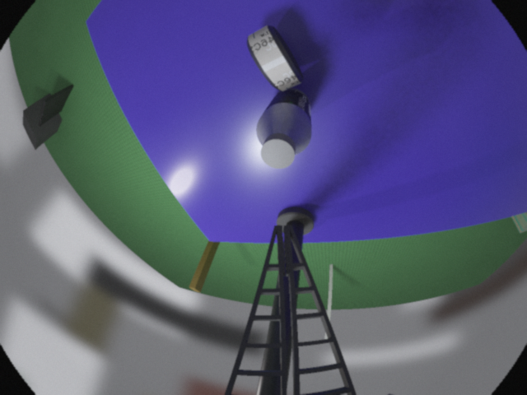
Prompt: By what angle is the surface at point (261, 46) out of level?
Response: Around 25 deg

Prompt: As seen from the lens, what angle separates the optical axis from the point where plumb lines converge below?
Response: Around 46 deg

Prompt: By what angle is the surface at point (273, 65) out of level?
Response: Around 11 deg

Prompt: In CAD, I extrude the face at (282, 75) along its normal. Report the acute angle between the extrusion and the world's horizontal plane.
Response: Around 59 deg

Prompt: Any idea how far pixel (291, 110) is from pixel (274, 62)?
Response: Around 2 in

